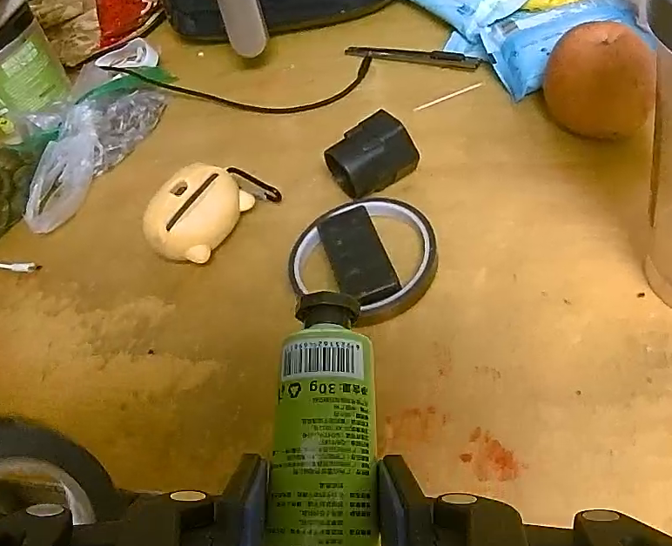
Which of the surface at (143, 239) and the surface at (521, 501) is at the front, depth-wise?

the surface at (521, 501)

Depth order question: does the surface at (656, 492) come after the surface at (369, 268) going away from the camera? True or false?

false

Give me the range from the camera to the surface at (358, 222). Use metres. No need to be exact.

~0.40 m

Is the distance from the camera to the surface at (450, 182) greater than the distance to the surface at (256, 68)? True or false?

false

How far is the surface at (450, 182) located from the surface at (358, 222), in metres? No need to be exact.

~0.07 m

